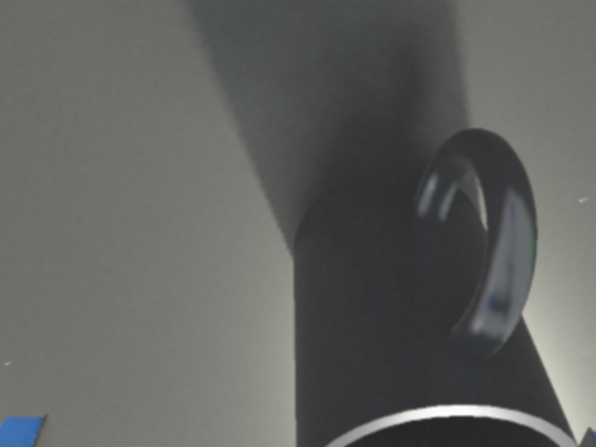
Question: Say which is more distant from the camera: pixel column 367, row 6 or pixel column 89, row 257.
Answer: Pixel column 89, row 257

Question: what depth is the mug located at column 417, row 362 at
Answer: Roughly 131 mm

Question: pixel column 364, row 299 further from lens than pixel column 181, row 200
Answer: No

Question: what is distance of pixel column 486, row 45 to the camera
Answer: Roughly 168 mm

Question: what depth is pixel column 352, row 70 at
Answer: Roughly 172 mm

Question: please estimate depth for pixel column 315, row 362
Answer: Roughly 150 mm

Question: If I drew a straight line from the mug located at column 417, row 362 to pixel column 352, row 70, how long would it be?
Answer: Roughly 84 mm

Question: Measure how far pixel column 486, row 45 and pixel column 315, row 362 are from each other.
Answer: Roughly 98 mm

